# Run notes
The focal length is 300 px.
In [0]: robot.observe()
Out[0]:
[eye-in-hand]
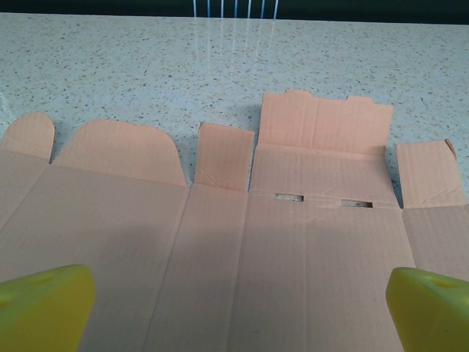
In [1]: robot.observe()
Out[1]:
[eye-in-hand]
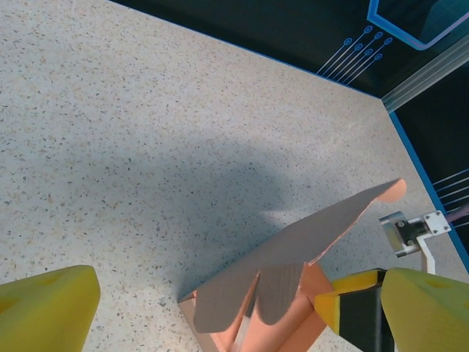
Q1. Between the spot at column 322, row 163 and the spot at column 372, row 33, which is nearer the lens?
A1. The spot at column 322, row 163.

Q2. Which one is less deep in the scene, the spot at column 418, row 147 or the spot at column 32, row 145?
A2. The spot at column 32, row 145.

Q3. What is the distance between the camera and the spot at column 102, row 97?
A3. ~35.0 cm.

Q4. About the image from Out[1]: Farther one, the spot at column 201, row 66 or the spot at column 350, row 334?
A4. The spot at column 201, row 66.

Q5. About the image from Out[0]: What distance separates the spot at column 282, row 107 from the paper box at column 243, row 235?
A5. ~9.9 cm.

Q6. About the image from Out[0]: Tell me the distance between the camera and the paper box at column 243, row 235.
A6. ~18.6 cm.

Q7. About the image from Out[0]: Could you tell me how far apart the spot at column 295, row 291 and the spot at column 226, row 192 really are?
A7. ~7.8 cm.

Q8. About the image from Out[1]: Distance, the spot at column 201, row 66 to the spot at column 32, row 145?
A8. ~27.7 cm.

